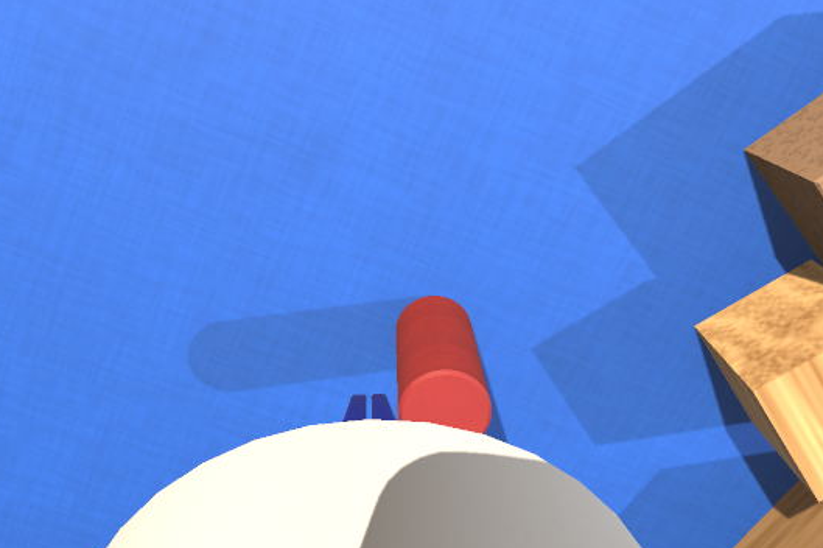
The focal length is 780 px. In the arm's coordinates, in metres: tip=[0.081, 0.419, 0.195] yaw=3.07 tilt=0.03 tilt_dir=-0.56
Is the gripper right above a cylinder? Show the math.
Cylinder: pixel (441, 366)
Where the gripper would land: (376, 216)
Gap right in the picture ≈ 0.020 m
Gap up in the picture ≈ -0.032 m
Picture right, in the arm's axes = (cos(yaw), sin(yaw)) = (cos(3.07), sin(3.07)) = (-0.997, 0.072)
Picture up, in the arm's axes = (-sin(yaw), cos(yaw)) = (-0.072, -0.997)
Move = gap right * picture right + gap up * picture up = 0.020 * (-0.997, 0.072) + (-0.032) * (-0.072, -0.997) = (-0.018, 0.033) m
Goal = tip + move = (0.081, 0.419) + (-0.018, 0.033) = (0.063, 0.452) m
Distance to move = sqrt((-0.018)^2 + 0.033^2) = 0.038 m
Lined up (within 0.02 m)? 0.038 >= 0.02, so no
